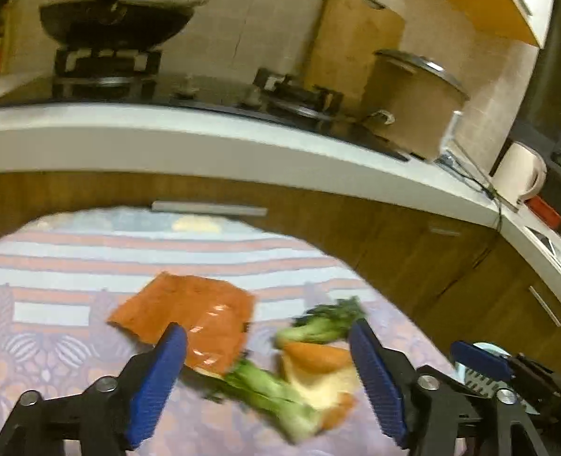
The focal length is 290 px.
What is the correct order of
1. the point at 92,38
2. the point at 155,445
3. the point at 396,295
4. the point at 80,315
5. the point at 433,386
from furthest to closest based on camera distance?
the point at 396,295 → the point at 92,38 → the point at 80,315 → the point at 155,445 → the point at 433,386

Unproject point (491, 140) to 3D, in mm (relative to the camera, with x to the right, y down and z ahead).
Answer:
(941, -414, 1000)

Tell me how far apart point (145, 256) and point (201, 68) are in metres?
0.676

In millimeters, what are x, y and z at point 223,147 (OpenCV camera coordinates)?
(-60, -86, 295)

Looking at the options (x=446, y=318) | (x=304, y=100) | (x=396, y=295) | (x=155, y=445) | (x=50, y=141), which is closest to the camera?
(x=155, y=445)

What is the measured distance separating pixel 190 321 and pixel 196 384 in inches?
1.82

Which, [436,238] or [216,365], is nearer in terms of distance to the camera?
[216,365]

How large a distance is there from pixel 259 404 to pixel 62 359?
0.478 feet

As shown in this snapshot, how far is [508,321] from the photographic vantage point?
0.573 meters

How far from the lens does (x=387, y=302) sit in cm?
32.6

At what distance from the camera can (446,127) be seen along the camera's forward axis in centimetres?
58.3

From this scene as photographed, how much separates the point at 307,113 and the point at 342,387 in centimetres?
48.6

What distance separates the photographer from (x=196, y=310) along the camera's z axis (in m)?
0.195

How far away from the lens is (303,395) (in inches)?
7.37

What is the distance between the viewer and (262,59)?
0.761 metres

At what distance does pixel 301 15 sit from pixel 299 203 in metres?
0.687

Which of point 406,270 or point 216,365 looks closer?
point 216,365

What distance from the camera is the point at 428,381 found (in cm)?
7.1

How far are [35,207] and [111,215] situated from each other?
0.109 meters

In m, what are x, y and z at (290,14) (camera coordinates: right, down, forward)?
(0.037, -0.641, 0.691)

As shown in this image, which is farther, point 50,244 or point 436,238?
point 436,238

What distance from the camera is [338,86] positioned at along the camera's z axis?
825mm

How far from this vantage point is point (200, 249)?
0.289 metres
